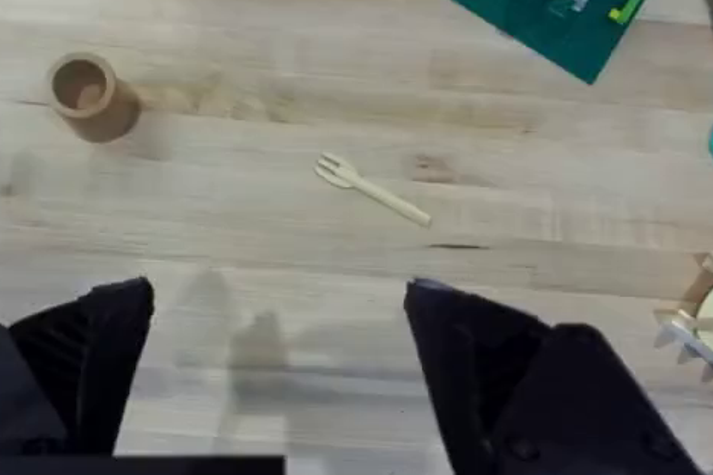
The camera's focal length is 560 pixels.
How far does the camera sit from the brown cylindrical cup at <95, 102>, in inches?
19.2 in
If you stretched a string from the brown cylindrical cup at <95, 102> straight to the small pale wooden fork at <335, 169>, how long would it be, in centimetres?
22.0 cm
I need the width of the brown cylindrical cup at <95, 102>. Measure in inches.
2.2 in
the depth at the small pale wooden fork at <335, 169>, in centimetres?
50.4 cm
